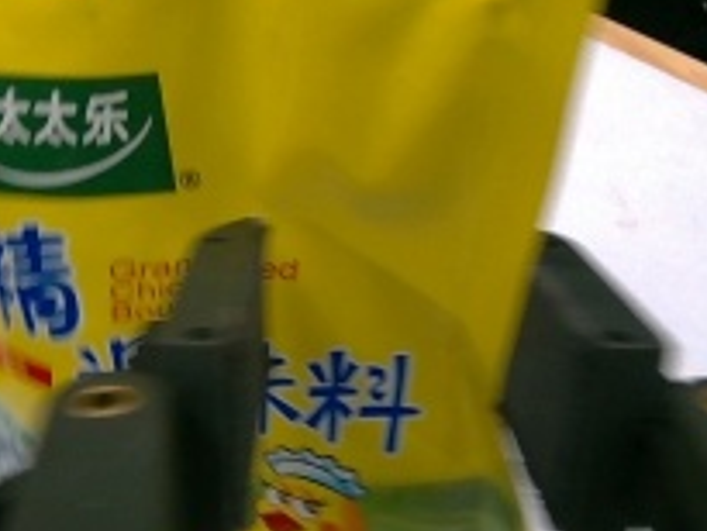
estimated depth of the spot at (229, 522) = 3.1 inches
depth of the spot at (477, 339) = 3.7 inches
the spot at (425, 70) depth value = 3.1 inches
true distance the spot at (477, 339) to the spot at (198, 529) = 1.6 inches
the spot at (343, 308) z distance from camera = 3.7 inches
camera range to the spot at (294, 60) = 3.3 inches
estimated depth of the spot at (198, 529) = 3.1 inches
